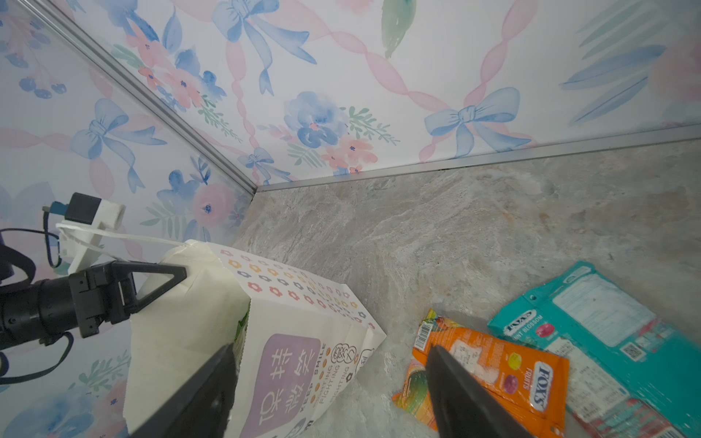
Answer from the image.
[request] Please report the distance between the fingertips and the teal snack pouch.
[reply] around 34.5 cm
